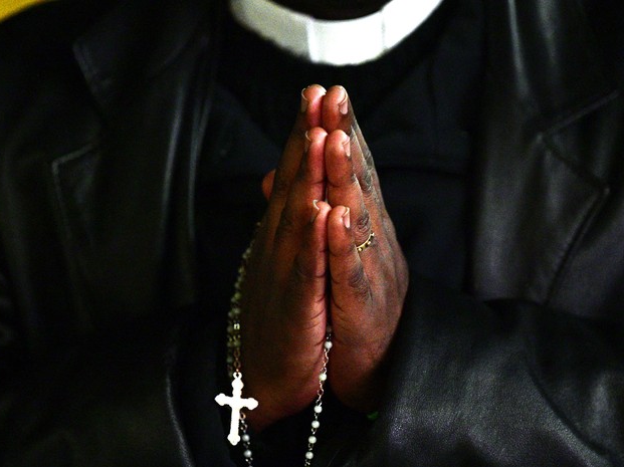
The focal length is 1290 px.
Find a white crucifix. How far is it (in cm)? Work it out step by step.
Pixel: (236, 406)
Opposite edges: (234, 444), (237, 373)
Size in the image = √((237 - 234)² + (444 - 373)²) = 71 px
True size ≈ 4.1 cm
Depth = focal length · true size / size in the image = 1290 · 4.1 / 71 = 74.5 cm
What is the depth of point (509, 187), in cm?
84.2
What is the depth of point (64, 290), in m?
0.920
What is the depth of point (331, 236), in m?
0.660
